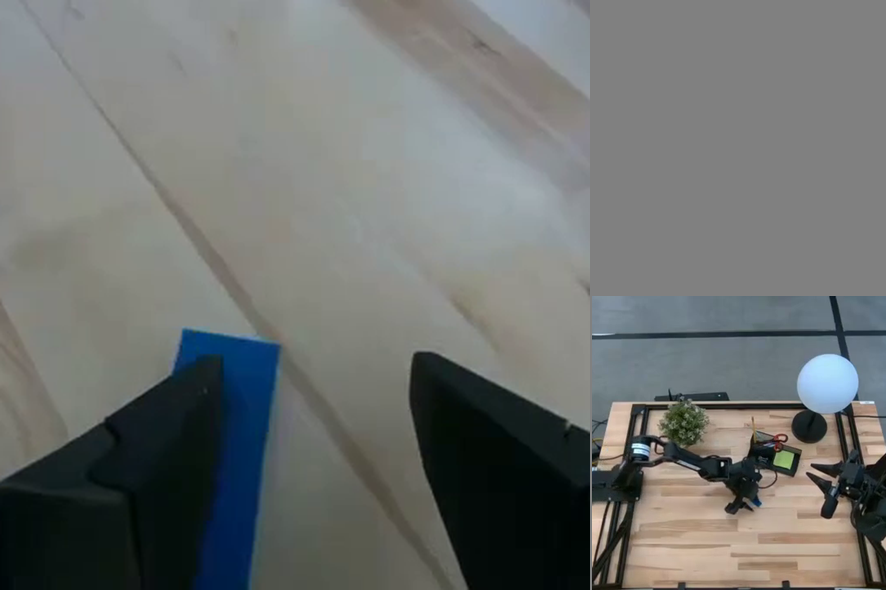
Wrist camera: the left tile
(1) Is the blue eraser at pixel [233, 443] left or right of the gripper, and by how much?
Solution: left 1.7 cm
